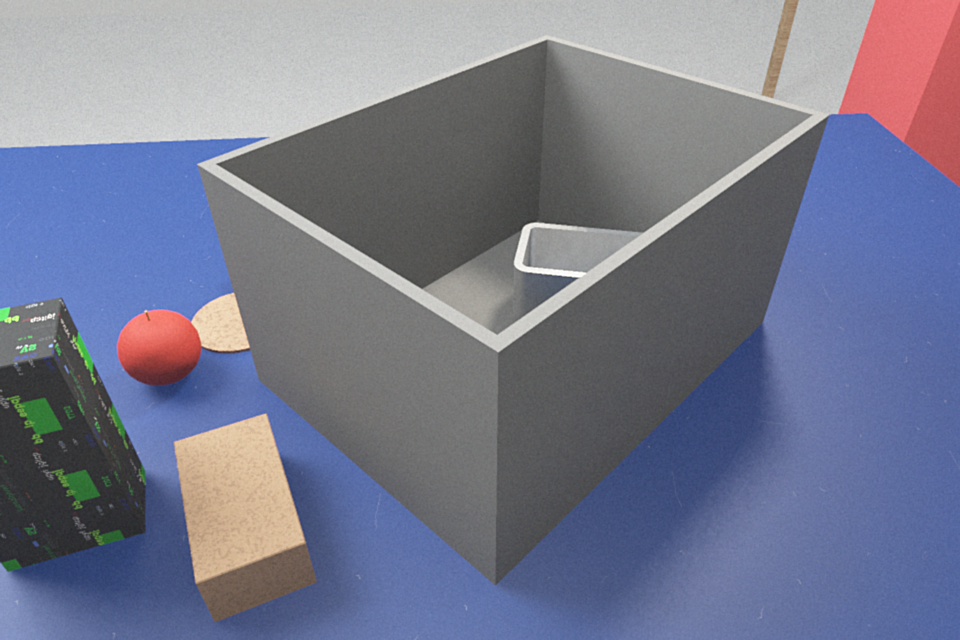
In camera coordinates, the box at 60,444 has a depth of 46cm.
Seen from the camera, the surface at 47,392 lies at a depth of 43cm.
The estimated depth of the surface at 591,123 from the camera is 74cm.
